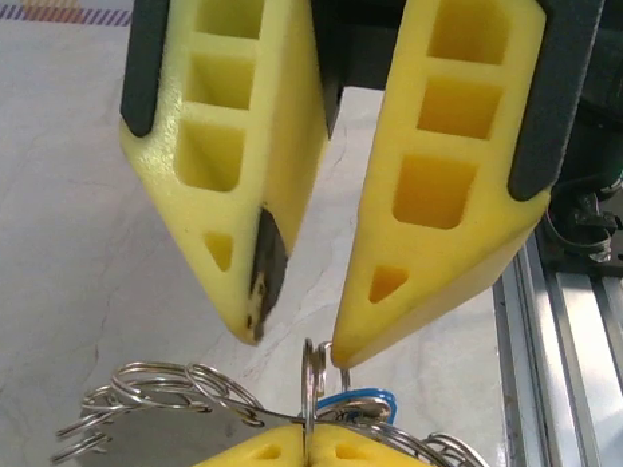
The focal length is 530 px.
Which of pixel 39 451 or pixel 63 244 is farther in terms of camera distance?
pixel 63 244

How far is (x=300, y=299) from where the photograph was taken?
0.34 metres

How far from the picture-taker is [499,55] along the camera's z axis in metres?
0.08

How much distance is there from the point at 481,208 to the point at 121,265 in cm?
32.5

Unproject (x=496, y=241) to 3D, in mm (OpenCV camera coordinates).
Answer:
(26, 1, 74)

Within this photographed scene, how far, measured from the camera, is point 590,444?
0.27m

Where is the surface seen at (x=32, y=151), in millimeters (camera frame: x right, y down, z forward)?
(-243, -71, 456)

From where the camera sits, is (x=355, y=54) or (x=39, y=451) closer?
(x=355, y=54)

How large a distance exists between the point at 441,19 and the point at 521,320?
0.29 m

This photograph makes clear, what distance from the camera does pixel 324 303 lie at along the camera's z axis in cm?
33.6

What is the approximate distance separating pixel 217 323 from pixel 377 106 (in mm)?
283

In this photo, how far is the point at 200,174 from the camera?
0.292ft

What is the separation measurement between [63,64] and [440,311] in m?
0.60

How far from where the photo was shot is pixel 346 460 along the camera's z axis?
2.94 inches

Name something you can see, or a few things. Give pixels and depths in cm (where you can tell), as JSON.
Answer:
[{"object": "table", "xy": [19, 204], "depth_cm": 40.5}, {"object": "keyring", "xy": [166, 390]}]

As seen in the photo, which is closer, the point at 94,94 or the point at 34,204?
the point at 34,204

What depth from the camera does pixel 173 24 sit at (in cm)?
8.4

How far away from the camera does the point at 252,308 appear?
82 millimetres
